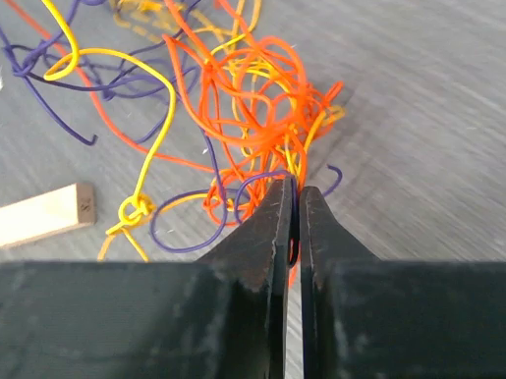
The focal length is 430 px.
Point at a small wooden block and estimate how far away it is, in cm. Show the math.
Pixel: (60, 211)
Endpoints: (34, 197), (46, 237)
Size in the image = √((46 − 34)² + (237 − 197)²) = 42 px
Physical size ≈ 2.7 cm
Distance = focal length × physical size / size in the image = 430 × 2.7 / 42 = 27.6 cm
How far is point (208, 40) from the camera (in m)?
0.26
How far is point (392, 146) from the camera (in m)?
0.21
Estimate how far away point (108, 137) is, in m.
0.27
